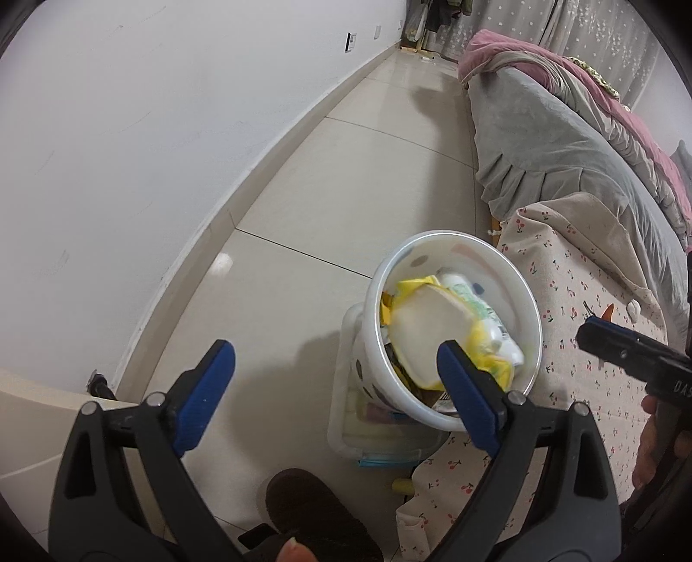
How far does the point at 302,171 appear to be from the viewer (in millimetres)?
706

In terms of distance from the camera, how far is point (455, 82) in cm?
138.4

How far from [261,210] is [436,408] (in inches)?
22.50

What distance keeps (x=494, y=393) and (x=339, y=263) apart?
1.687 ft

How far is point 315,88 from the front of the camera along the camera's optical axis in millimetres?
705

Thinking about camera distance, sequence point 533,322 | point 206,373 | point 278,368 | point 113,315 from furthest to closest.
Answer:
1. point 278,368
2. point 113,315
3. point 533,322
4. point 206,373

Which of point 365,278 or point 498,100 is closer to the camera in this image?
point 365,278

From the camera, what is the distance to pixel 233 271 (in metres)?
0.541

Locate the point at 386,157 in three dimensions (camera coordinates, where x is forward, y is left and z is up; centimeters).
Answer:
(78.2, -16.7, 36.3)

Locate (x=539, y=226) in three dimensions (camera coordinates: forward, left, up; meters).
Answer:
(0.271, -0.271, 0.059)

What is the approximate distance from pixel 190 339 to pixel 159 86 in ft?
1.471

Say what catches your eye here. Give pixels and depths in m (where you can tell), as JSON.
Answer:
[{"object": "white trash bin", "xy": [433, 242], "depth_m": 0.245}, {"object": "white scrap", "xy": [634, 308]}, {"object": "grey-covered bed", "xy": [562, 143]}, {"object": "clear box", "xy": [371, 441]}, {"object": "white wall", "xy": [130, 130], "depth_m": 0.231}]

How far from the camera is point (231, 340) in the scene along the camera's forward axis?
0.472m

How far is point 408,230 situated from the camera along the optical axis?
0.644m

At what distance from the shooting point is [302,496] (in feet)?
0.978

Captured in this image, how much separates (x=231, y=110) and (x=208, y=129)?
0.067 meters

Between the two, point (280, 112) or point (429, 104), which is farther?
point (429, 104)

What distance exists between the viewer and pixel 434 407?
7.72 inches
